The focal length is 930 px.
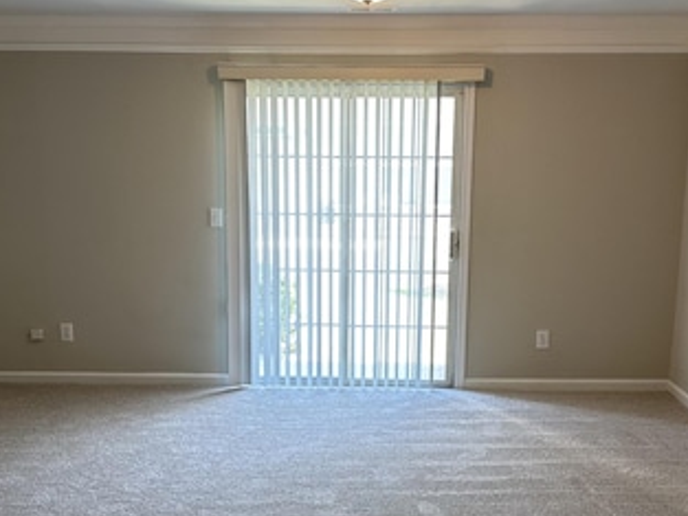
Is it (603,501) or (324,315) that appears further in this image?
(324,315)

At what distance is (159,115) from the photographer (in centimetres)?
591

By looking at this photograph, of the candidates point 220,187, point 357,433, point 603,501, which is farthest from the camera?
point 220,187

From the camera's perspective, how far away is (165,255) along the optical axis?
6.02 metres

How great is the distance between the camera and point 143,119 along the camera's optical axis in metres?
5.92

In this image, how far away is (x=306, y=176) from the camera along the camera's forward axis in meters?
5.90

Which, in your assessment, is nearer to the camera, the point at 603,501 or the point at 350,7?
the point at 603,501

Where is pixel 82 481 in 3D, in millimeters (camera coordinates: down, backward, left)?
(1048, -4273, 1225)

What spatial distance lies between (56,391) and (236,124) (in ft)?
6.77

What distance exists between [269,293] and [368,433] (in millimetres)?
1349

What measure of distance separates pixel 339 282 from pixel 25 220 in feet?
6.70

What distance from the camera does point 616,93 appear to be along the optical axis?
581 centimetres

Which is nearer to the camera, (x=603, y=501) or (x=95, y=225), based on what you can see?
(x=603, y=501)

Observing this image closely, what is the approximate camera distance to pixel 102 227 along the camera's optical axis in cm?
600

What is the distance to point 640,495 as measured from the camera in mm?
4123

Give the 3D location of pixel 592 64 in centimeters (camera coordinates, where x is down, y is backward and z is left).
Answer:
(-116, -580, -151)

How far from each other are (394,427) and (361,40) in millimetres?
2349

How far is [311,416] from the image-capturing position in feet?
17.6

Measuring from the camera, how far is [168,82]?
5894mm

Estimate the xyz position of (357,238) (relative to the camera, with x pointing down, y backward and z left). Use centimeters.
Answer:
(-12, -595, -8)

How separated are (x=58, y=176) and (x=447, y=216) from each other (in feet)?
8.09

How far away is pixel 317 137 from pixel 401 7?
97 centimetres

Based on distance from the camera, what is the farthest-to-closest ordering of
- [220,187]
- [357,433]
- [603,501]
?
[220,187] > [357,433] > [603,501]
